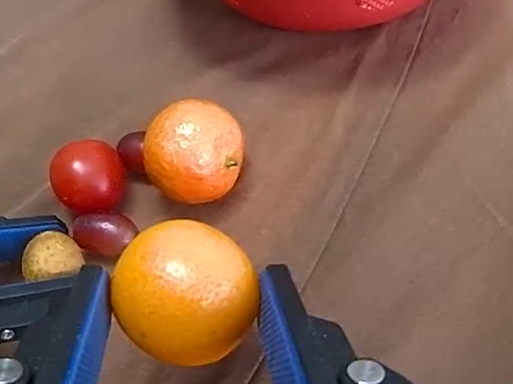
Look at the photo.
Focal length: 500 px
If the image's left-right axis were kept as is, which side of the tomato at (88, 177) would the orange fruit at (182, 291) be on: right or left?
right

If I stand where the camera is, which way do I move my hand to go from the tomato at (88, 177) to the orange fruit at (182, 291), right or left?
right

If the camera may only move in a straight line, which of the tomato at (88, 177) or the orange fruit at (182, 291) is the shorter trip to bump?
the orange fruit

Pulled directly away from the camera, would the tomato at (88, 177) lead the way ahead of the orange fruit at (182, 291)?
yes

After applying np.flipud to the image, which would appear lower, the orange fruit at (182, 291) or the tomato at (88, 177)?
the tomato

